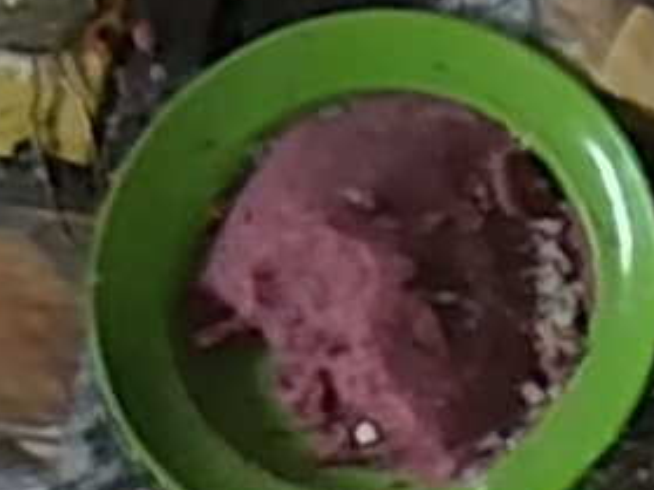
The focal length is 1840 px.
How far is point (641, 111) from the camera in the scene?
0.695m

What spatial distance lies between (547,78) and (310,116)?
0.097m

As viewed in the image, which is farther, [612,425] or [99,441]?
[99,441]

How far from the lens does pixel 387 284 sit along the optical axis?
682mm

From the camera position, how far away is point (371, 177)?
2.314 ft

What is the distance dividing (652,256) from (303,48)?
0.537 feet

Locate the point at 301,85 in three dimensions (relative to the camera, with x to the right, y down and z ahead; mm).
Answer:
(-10, -63, 735)

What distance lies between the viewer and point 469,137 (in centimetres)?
71.2

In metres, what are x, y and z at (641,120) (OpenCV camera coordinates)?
(0.120, -0.048, 0.700)

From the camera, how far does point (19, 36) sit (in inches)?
31.67

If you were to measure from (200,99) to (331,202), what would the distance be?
0.245 feet

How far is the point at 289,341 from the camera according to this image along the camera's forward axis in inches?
27.86

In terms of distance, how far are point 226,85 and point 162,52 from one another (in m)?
0.059

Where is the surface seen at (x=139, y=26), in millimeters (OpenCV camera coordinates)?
(-78, -91, 793)

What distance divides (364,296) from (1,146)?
0.193 metres

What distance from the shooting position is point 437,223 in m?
0.700

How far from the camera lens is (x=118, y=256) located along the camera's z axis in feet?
2.349

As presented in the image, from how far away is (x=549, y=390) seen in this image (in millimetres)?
682

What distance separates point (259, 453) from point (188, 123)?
0.133 meters
